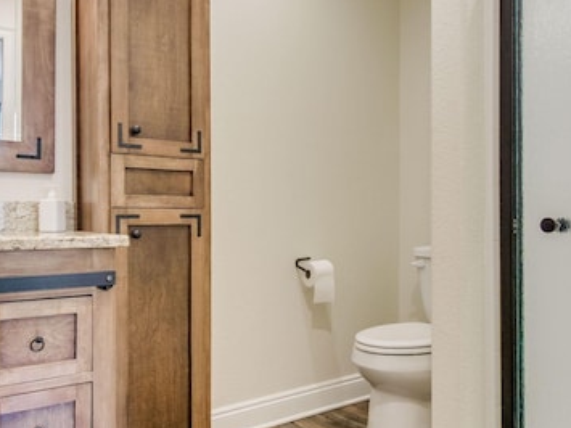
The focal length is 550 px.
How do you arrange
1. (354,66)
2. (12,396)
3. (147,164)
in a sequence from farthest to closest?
(354,66) > (147,164) > (12,396)

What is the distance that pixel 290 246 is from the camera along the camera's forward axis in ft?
9.15

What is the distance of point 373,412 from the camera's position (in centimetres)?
235

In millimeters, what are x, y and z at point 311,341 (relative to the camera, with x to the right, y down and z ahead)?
(135, 678, 2855)

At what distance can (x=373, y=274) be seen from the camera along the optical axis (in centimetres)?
314

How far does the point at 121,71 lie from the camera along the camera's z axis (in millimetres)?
1850

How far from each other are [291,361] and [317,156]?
108 cm

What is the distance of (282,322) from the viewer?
9.00 ft

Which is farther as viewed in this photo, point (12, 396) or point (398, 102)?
point (398, 102)

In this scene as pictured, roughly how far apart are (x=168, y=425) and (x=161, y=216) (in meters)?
0.74

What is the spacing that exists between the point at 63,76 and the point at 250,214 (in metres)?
1.02

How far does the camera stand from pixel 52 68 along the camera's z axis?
2003mm

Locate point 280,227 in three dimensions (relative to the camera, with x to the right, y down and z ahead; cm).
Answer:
(-3, 7, 276)

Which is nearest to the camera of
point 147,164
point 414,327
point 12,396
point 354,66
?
point 12,396

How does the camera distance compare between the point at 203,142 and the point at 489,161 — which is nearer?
the point at 489,161

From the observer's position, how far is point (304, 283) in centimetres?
281

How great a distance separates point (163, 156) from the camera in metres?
1.92

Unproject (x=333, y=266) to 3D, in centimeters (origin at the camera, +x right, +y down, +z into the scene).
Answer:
(26, 29, 296)

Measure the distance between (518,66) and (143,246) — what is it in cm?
130

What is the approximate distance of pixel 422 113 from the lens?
3.14 metres

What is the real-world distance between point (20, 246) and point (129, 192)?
1.59ft

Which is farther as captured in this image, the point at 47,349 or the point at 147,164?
the point at 147,164

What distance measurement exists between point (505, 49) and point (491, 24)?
0.09 m
